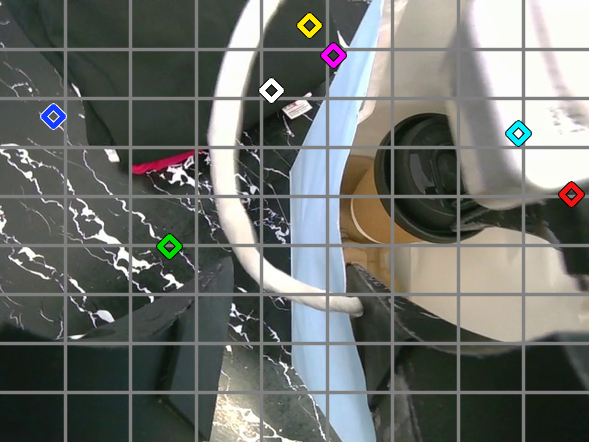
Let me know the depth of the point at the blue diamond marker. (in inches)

14.7 inches.

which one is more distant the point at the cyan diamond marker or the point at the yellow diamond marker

The point at the yellow diamond marker.

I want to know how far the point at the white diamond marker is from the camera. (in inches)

14.2 inches.

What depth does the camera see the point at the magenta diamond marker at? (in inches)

14.9 inches.

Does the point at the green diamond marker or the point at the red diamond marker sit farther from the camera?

The point at the green diamond marker.

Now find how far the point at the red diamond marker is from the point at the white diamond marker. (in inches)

13.1 inches.

